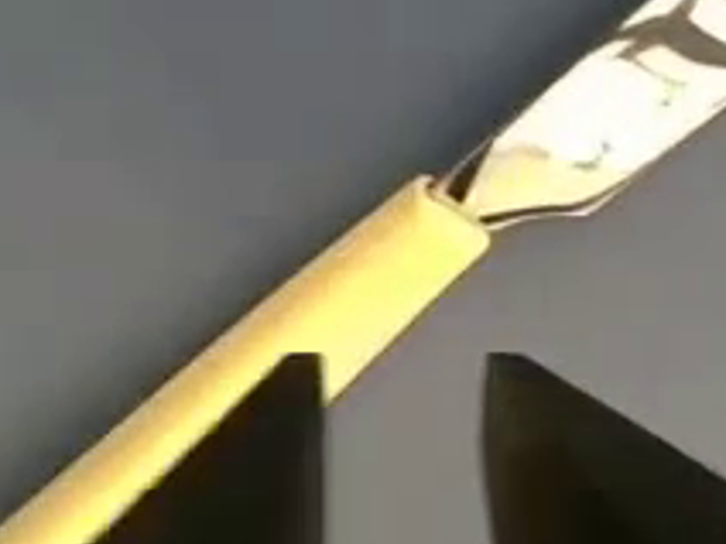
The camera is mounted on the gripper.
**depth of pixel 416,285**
13.2 centimeters

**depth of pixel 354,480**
16.2 centimeters

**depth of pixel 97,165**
13.3 centimeters

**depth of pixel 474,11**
11.7 centimeters

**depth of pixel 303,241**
13.7 centimeters

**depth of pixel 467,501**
16.2 centimeters

